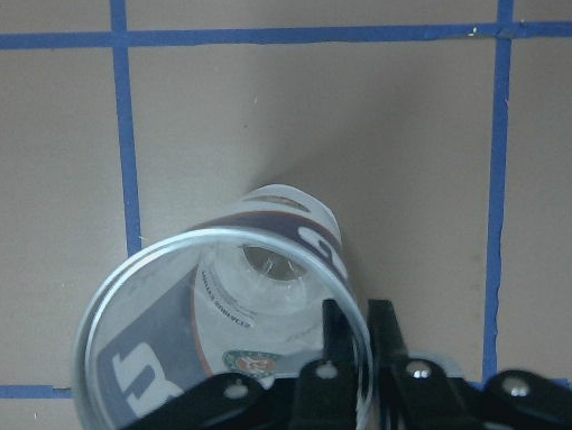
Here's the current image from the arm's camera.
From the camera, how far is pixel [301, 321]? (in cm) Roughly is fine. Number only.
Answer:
28
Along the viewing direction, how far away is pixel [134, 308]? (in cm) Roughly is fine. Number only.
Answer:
20
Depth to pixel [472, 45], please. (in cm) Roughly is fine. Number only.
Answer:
32
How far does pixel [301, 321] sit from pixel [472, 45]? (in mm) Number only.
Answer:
200
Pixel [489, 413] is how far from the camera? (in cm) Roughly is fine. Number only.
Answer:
10
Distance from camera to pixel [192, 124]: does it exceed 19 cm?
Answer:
yes
